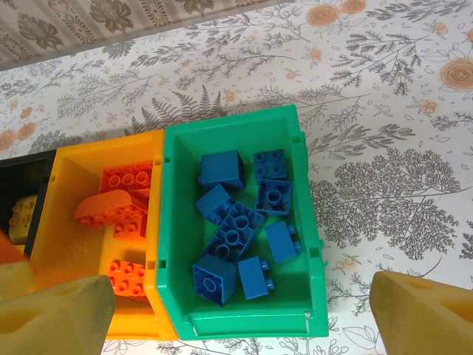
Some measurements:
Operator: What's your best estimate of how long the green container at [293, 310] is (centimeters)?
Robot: 18.1 centimeters or so.
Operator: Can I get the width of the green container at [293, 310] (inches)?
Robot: Close to 4.6 inches.
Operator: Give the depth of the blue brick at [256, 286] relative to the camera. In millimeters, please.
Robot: The blue brick at [256, 286] sits about 237 millimeters away.
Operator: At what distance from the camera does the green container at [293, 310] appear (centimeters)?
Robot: Its depth is about 21.5 centimeters.
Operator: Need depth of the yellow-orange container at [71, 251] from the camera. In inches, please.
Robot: 10.9 inches, roughly.
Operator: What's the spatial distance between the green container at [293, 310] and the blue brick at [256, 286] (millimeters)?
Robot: Somewhere around 35 millimeters.
